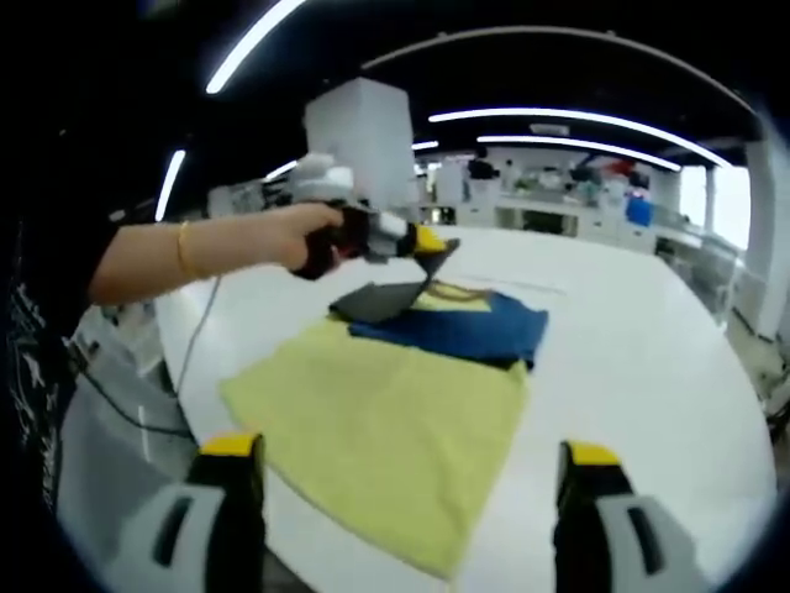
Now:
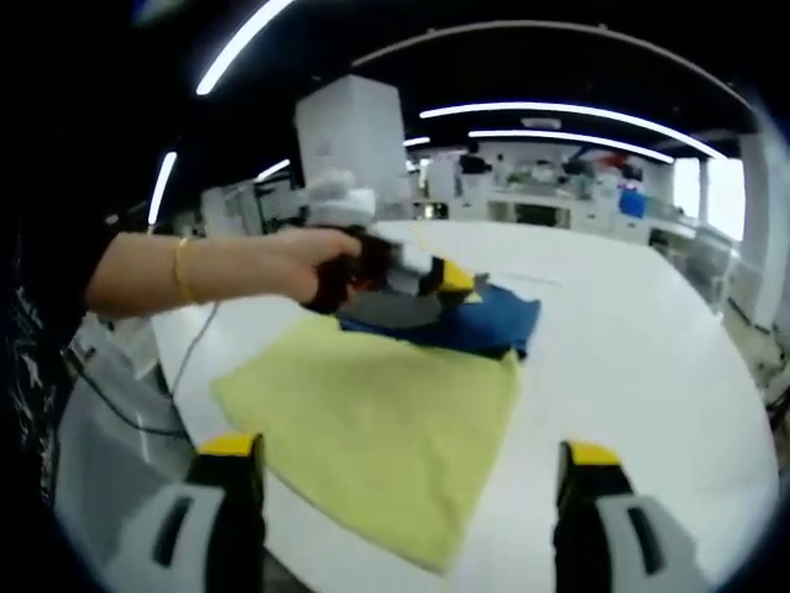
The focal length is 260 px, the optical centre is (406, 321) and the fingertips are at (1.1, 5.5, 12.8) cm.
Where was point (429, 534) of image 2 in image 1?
[437, 540]
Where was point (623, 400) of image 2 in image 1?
[627, 409]
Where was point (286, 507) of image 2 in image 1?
[287, 507]
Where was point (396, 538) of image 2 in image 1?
[398, 540]
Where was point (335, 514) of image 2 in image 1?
[336, 515]
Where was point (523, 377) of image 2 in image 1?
[531, 387]
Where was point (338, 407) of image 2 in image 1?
[344, 409]
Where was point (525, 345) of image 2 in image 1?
[533, 355]
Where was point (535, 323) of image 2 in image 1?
[542, 333]
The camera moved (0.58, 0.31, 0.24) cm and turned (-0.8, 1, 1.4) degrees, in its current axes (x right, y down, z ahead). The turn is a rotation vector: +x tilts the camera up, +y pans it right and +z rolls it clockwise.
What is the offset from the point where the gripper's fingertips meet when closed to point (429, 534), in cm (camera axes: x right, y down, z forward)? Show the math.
Same point in image 1: (437, 540)
Lens distortion: too large to triangulate
Depth ≈ 13.5 cm
Right of the camera ≈ 1.6 cm
Down from the camera ≈ 14.7 cm
From the fingertips = (right, down, depth) - fingertips = (1.6, 14.7, 13.5) - (1.1, 5.5, 12.8) = (0.5, 9.2, 0.7) cm
Between the fingers? no
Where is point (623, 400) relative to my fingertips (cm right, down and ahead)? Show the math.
Same point in image 1: (627, 409)
Lens distortion: too large to triangulate
Depth ≈ 19.4 cm
Right of the camera ≈ 23.0 cm
Down from the camera ≈ 8.4 cm
From the fingertips = (right, down, depth) - fingertips = (23.0, 8.4, 19.4) - (1.1, 5.5, 12.8) = (21.9, 2.9, 6.6) cm
Between the fingers? no
